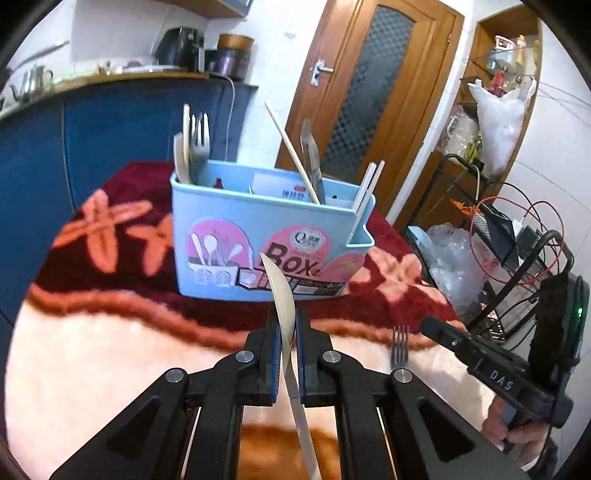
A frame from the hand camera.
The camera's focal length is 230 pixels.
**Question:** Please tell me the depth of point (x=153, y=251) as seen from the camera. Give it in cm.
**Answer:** 22.8 centimeters

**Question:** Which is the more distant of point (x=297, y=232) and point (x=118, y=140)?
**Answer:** Point (x=118, y=140)

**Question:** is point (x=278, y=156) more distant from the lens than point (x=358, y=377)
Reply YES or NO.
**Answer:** YES

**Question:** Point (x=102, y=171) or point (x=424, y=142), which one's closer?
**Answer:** Point (x=102, y=171)

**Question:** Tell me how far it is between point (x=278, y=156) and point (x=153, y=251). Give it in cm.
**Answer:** 136.3 centimeters

